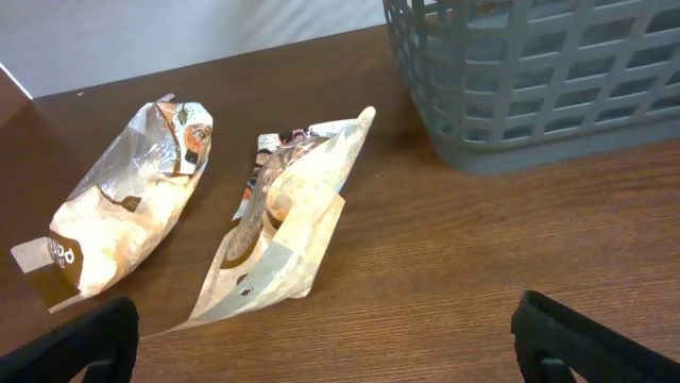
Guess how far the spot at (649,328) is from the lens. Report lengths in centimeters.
Approx. 19.4 cm
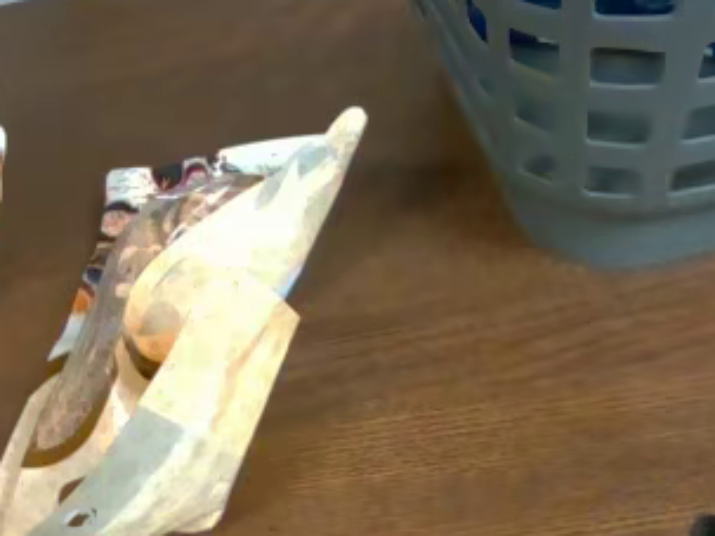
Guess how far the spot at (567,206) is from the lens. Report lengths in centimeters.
Approx. 28.0 cm
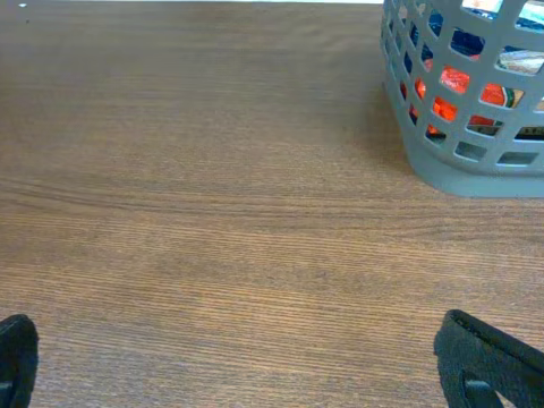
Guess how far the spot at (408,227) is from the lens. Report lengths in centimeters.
Approx. 27.4 cm
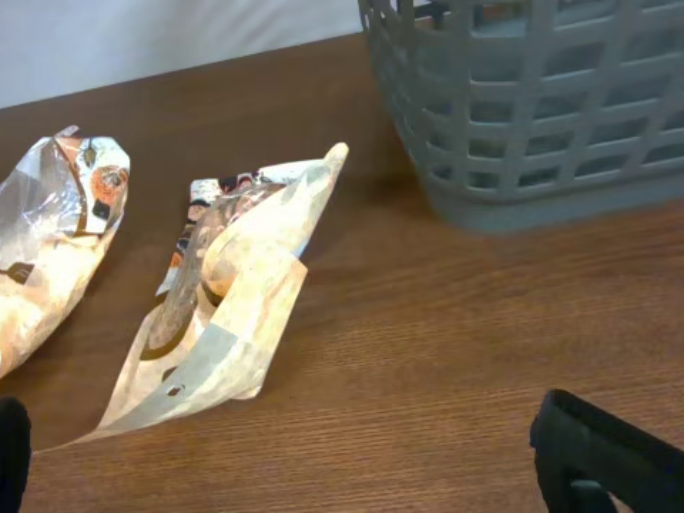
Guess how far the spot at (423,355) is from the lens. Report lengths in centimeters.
Approx. 25.1 cm
